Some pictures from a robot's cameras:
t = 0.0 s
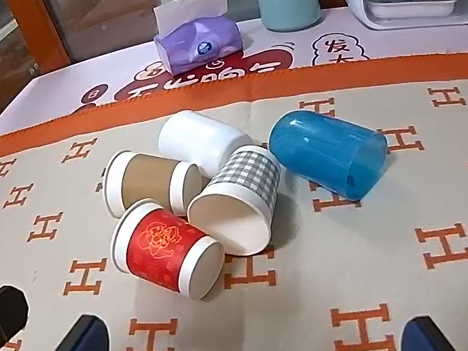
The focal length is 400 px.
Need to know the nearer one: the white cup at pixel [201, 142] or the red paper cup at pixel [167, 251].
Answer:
The red paper cup
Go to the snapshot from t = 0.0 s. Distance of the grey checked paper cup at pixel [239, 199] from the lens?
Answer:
314 millimetres
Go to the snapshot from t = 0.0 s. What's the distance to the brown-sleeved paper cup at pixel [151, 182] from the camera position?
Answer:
374 millimetres
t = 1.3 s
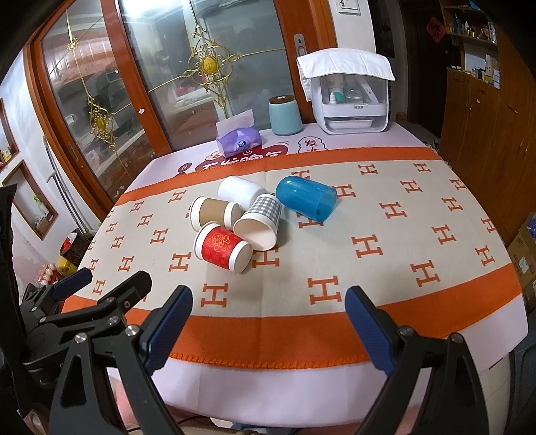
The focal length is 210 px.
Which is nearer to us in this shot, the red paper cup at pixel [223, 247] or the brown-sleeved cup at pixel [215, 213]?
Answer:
The red paper cup
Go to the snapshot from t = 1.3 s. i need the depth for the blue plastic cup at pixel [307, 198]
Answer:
352 millimetres
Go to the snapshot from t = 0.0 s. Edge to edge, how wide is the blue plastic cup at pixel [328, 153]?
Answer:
65 millimetres
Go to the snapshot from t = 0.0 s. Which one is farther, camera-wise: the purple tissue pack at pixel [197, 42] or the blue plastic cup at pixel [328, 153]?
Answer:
The purple tissue pack
